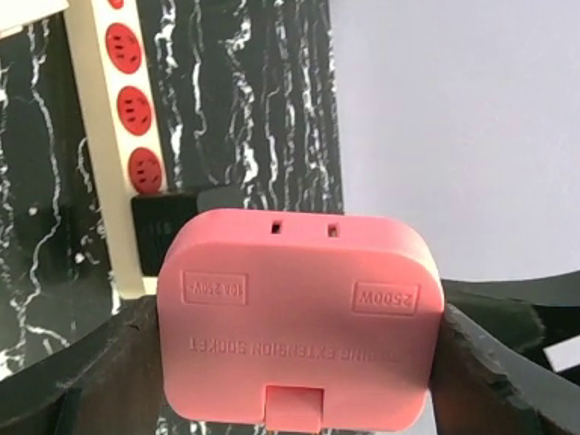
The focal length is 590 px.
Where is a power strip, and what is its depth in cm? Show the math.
Position in the image: (101, 18)
Endpoints: (87, 129), (154, 117)
Size in the image = sqrt((154 - 87)^2 + (129 - 117)^2) = 68 px
Real size ≈ 5.0 cm
Distance from the camera = focal length * real size / size in the image = 590 * 5.0 / 68 = 43.4 cm
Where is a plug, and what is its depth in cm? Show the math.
Position in the image: (299, 317)
Endpoints: (292, 431), (305, 214)
Size in the image = sqrt((305 - 292)^2 + (431 - 214)^2) = 217 px
Real size ≈ 5.3 cm
Distance from the camera = focal length * real size / size in the image = 590 * 5.3 / 217 = 14.4 cm
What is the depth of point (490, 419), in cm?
9.6
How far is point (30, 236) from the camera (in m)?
0.379
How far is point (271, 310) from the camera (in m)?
0.130
